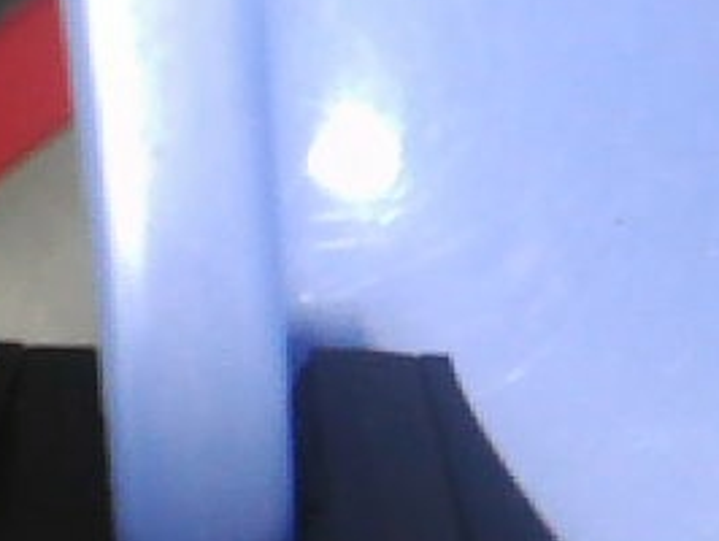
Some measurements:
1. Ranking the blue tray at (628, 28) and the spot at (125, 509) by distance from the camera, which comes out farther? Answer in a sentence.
In this photo, of the blue tray at (628, 28) and the spot at (125, 509), the more distant one is the blue tray at (628, 28).
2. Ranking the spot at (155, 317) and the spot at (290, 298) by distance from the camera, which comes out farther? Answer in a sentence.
In this photo, of the spot at (155, 317) and the spot at (290, 298), the more distant one is the spot at (290, 298).
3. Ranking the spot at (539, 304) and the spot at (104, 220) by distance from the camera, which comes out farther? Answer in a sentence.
In this photo, of the spot at (539, 304) and the spot at (104, 220), the more distant one is the spot at (539, 304).
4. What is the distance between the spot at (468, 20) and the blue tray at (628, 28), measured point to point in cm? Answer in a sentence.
A straight line from the spot at (468, 20) to the blue tray at (628, 28) would be 1.6cm long.
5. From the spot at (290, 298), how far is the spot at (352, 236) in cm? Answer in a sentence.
The spot at (290, 298) and the spot at (352, 236) sit about 0.9cm from each other.
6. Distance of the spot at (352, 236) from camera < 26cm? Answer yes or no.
Yes
